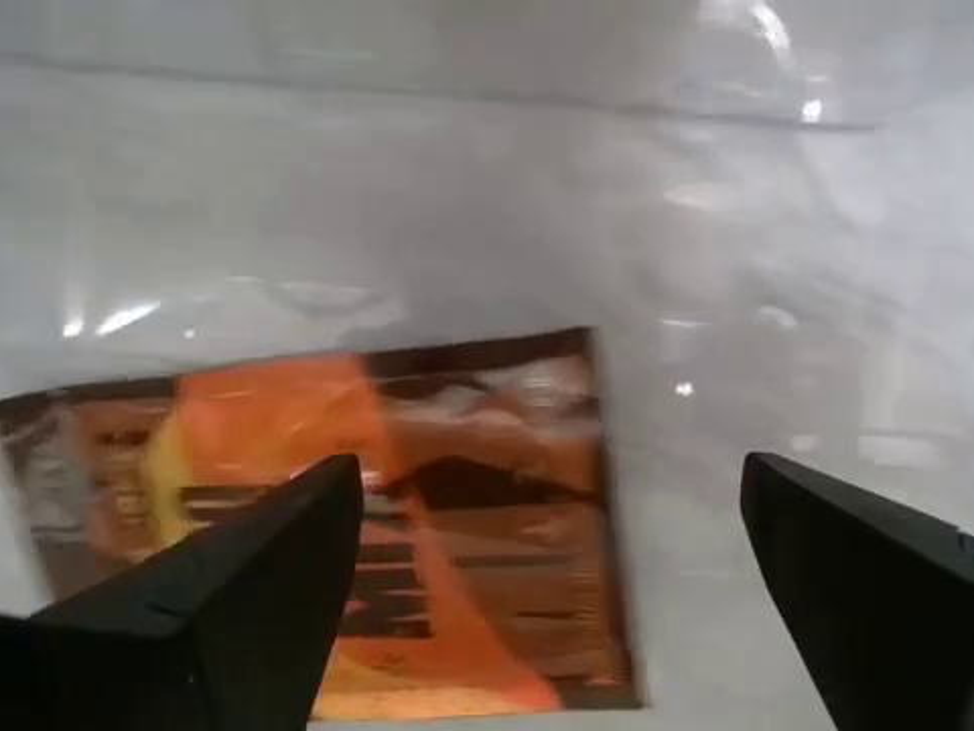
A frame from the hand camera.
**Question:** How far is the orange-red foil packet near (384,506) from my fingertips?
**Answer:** 0.044 m

